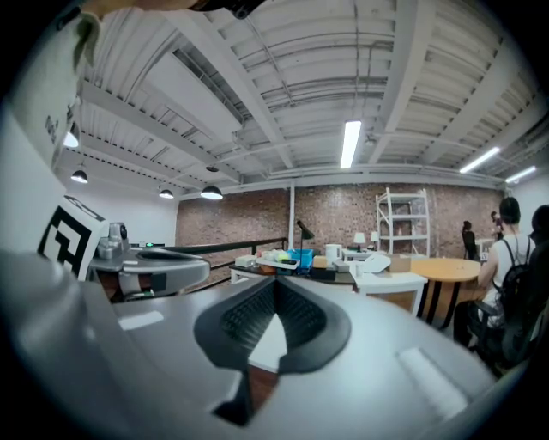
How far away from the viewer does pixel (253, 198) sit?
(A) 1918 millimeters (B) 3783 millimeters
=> B
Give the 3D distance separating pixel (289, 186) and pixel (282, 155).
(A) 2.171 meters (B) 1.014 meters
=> B
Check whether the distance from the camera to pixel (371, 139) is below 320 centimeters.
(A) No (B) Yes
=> B
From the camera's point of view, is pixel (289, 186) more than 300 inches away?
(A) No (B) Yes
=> A
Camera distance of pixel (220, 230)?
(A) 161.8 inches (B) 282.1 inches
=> A
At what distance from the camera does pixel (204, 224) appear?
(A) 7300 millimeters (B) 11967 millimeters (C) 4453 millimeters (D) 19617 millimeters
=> C
